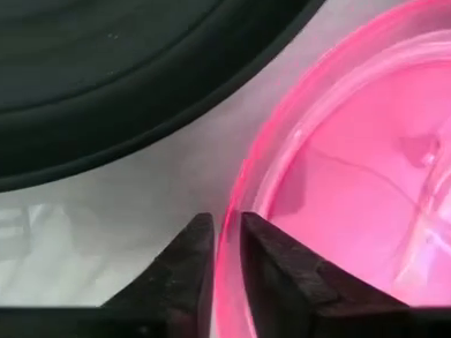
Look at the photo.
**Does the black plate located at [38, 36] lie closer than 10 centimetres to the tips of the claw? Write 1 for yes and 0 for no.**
1

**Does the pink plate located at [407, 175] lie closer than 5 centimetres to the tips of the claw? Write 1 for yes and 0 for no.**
0

